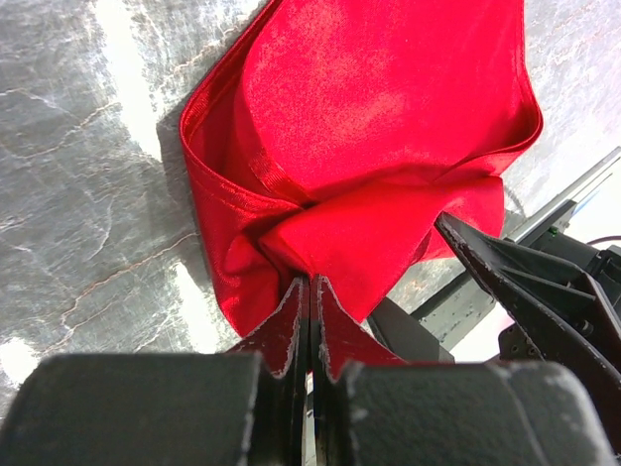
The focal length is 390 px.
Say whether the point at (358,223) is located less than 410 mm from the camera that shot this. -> yes
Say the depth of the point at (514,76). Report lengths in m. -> 0.226
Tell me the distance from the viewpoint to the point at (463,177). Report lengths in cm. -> 22.6
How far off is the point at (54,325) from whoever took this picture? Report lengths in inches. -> 4.7
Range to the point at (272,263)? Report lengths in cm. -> 15.1
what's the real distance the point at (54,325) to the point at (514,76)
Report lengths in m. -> 0.257
